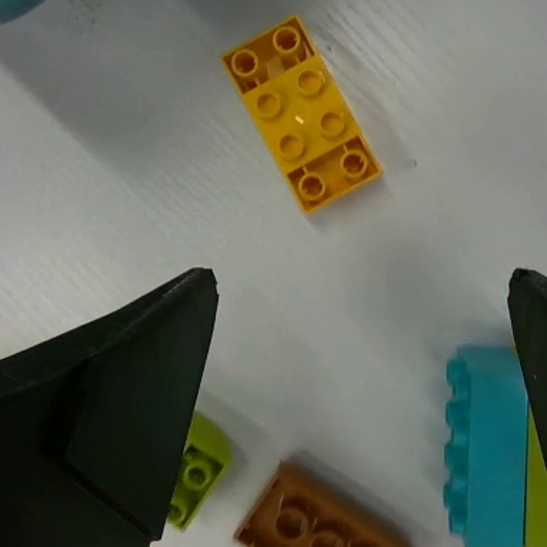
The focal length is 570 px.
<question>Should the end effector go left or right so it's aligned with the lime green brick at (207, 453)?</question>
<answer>Going by the photo, left.</answer>
